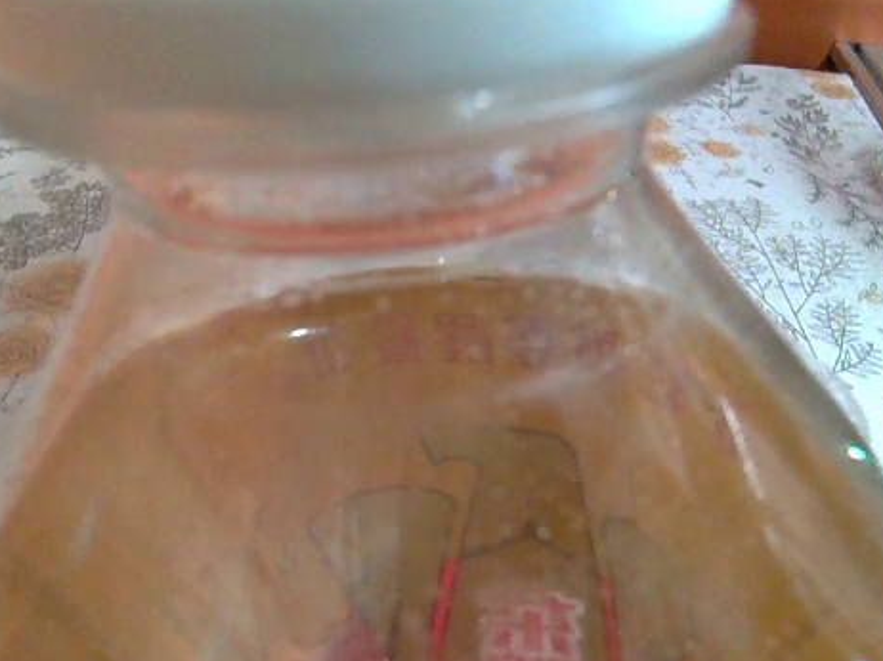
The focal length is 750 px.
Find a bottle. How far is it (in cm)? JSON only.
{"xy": [421, 541], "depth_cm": 18.3}
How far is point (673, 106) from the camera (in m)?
0.461
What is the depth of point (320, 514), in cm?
19.1
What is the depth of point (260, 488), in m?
0.200
